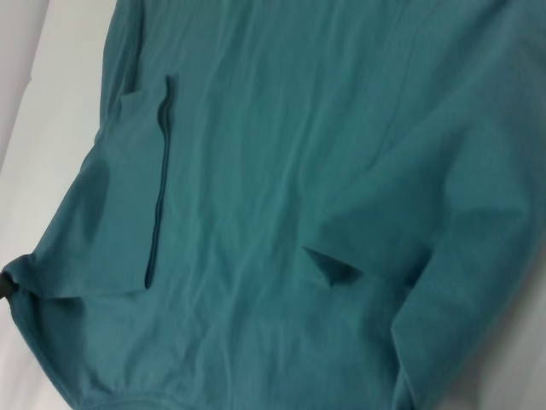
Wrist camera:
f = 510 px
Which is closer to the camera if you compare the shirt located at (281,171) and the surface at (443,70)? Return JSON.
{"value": "surface at (443,70)"}
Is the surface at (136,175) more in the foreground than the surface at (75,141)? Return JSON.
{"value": true}
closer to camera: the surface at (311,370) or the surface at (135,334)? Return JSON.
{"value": "surface at (311,370)"}
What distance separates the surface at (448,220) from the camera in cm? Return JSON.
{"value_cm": 22.4}
